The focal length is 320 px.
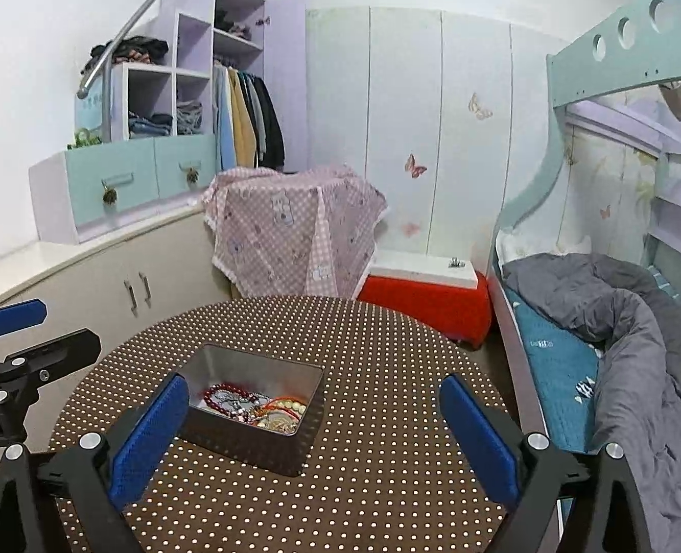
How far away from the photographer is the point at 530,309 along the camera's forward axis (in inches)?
43.39

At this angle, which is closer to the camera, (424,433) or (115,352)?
(424,433)

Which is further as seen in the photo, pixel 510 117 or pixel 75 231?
pixel 510 117

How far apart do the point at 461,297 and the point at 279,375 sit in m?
1.29

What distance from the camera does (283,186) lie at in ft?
3.61

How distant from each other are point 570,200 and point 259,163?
1.70 m

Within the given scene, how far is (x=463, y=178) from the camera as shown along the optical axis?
154.9 centimetres

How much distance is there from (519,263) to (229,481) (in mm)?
1459

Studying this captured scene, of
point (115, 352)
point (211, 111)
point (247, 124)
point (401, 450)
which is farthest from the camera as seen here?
point (247, 124)

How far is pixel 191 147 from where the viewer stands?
108.6 centimetres

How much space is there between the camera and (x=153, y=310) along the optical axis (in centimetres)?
91.0

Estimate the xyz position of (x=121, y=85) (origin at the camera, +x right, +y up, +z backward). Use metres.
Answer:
(-0.687, 0.640, -0.700)

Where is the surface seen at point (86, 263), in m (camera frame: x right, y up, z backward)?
(-0.673, 0.042, -0.644)

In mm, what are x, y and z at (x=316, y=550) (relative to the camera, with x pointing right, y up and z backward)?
(-12, -213, -177)

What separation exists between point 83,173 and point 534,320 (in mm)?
1590

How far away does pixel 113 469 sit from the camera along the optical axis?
0.05 metres

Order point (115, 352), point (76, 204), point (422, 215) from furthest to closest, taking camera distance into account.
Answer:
point (422, 215) → point (76, 204) → point (115, 352)

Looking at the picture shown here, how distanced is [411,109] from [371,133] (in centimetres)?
25.9

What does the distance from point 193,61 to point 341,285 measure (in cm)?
122.2

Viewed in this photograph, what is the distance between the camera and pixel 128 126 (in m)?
0.79

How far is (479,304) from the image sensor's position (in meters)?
1.42

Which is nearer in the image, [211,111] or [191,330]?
[191,330]

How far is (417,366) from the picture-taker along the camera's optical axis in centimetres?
40.2
